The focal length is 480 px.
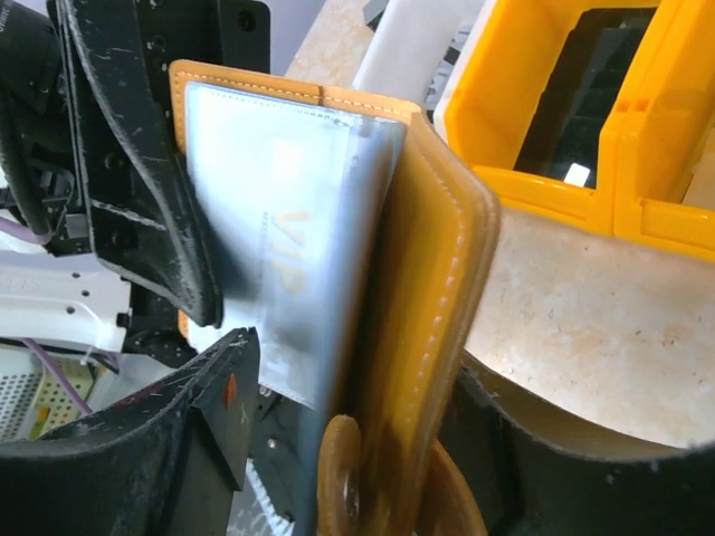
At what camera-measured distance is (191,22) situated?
174 mm

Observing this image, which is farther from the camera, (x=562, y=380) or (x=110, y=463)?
(x=562, y=380)

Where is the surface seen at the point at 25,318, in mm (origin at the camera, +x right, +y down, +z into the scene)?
(-280, 43, 398)

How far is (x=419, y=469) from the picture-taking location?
82 mm

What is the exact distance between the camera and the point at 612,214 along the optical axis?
276 millimetres

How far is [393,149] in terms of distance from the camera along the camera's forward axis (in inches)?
4.69

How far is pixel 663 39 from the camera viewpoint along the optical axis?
0.809 feet

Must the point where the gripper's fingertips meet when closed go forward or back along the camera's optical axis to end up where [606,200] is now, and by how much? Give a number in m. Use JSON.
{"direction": "forward", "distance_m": 0.126}

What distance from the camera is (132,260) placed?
178 mm

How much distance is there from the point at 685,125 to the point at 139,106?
0.910ft

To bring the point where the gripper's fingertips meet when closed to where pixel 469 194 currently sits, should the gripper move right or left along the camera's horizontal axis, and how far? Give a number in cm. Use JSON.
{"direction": "right", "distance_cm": 2.3}

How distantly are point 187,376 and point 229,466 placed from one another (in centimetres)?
2.6

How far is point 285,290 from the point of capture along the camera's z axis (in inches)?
5.65

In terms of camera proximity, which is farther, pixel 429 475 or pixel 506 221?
pixel 506 221

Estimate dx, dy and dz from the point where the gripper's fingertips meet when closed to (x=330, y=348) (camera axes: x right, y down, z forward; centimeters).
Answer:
(-0.2, 0.2, -0.9)

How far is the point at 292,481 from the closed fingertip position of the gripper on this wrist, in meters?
0.341

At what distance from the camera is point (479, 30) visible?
0.333 metres

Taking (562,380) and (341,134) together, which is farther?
(562,380)

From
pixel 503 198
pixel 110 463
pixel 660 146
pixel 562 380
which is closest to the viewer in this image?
pixel 110 463

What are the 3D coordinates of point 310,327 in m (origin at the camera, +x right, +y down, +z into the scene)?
(-0.014, 0.018, 0.142)

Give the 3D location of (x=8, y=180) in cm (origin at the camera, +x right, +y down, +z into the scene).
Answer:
(-12.0, -3.0, 16.2)

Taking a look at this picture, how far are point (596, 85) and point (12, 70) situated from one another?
0.345 m

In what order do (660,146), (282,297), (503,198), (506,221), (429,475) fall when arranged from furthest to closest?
(506,221), (503,198), (660,146), (282,297), (429,475)

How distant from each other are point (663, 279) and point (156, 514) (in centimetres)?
30.5

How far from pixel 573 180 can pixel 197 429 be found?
320 mm

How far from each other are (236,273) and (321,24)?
59.6 cm

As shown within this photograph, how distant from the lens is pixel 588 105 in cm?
34.1
